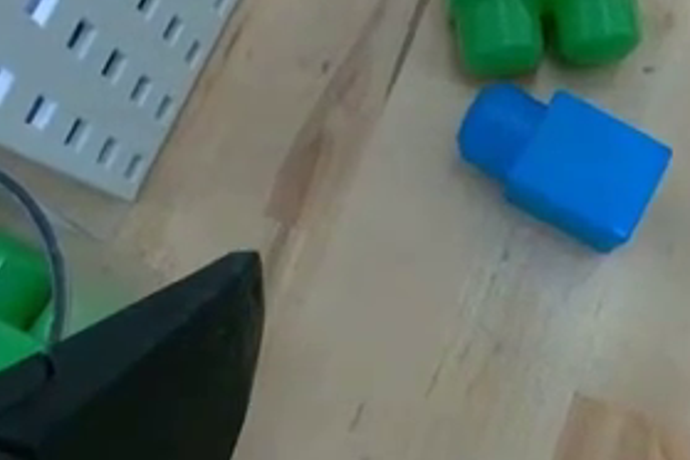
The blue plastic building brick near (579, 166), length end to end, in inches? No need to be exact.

2

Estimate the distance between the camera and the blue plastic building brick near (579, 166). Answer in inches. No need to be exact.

9

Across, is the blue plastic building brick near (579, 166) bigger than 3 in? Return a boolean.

False

